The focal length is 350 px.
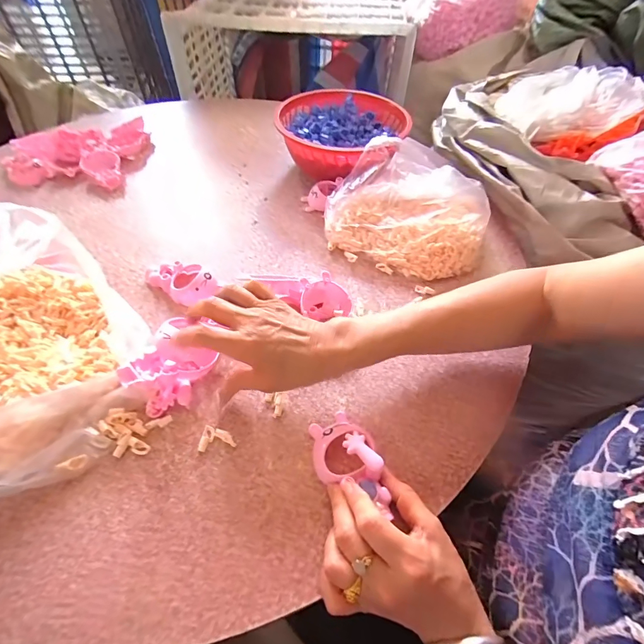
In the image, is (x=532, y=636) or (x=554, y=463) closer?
(x=532, y=636)

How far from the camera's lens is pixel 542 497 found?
0.291m

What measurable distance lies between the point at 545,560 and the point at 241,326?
11.48 inches

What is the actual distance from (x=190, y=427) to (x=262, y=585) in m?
0.149

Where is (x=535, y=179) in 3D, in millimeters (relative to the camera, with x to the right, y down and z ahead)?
(327, -219, 544)

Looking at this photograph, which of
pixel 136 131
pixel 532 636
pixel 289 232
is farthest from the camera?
pixel 136 131

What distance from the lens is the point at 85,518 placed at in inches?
11.60

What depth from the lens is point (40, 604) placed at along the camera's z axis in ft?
0.849

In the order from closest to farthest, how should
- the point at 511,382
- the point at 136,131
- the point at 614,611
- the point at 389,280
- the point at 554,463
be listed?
the point at 614,611
the point at 554,463
the point at 511,382
the point at 389,280
the point at 136,131

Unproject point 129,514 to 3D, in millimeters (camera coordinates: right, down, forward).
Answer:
(-161, 162, 297)

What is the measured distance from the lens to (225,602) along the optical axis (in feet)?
0.857

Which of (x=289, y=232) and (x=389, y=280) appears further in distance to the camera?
(x=289, y=232)

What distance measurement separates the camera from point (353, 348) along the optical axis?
1.034ft

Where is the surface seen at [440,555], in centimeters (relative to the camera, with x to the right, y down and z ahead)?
(8.8, 17.4, 26.4)

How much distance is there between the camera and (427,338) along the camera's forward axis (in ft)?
1.112

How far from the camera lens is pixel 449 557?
26.9 cm

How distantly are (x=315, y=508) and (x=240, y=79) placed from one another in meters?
1.480

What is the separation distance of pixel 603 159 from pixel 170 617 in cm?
77.8

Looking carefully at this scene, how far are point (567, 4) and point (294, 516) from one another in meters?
1.319

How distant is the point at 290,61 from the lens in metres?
1.325

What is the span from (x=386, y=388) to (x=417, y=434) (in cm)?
5.5

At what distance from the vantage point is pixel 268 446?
0.337 meters

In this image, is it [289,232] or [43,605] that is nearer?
[43,605]
